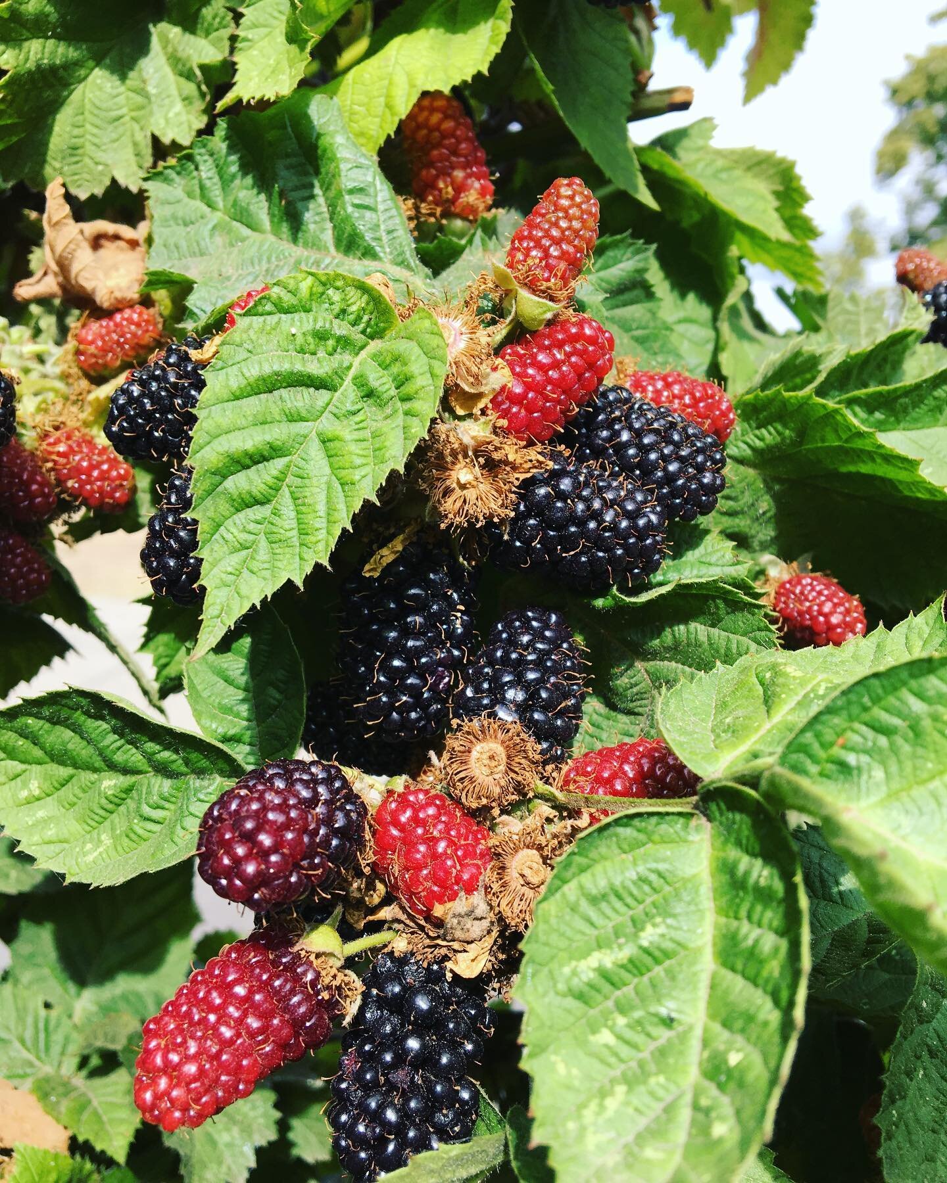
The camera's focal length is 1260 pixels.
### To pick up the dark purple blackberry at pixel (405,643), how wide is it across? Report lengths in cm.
About 1.8 cm

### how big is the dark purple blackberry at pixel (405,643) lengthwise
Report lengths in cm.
About 3.0 cm

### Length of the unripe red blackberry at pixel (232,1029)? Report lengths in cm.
About 2.9 cm

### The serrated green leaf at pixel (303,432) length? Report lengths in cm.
About 5.6 cm

